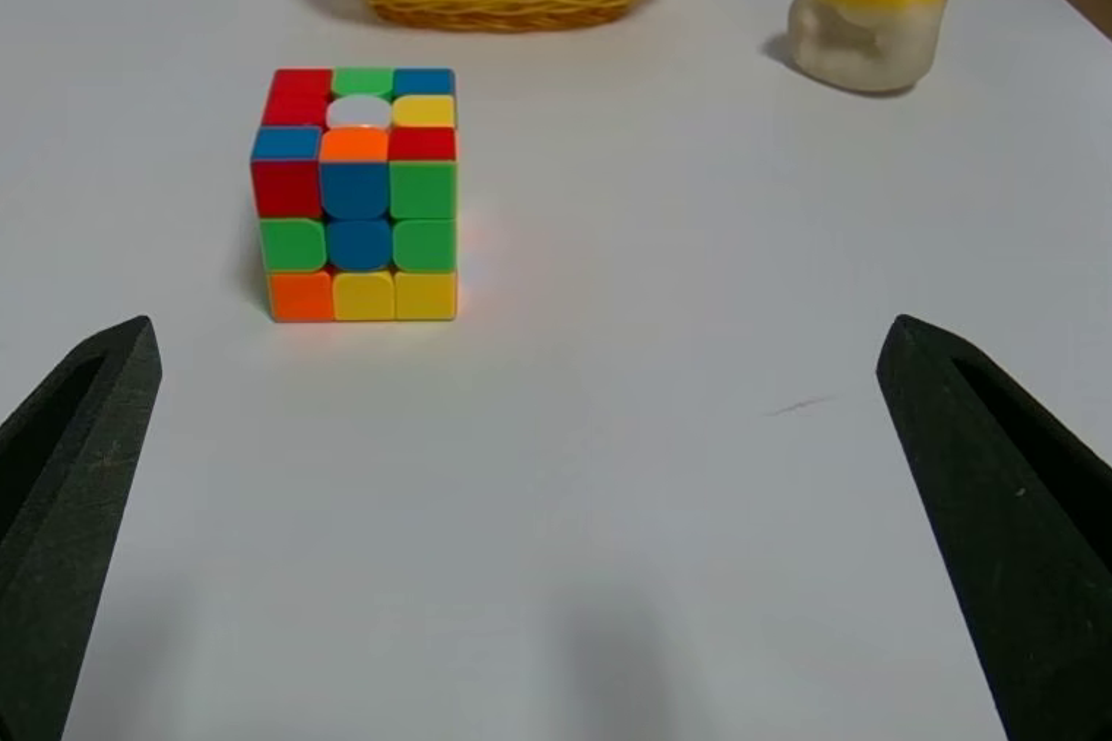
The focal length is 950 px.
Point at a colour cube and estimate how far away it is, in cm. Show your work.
Pixel: (358, 135)
Edge pixels: (354, 67), (354, 319)
Span in pixels = 319 − 67 = 252 px
Physical span ≈ 7.6 cm
Depth = focal length × physical span ÷ span in pixels = 950 × 7.6 ÷ 252 = 28.7 cm
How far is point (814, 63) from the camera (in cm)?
40.9
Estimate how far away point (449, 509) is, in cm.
24.0
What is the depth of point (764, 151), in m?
0.369
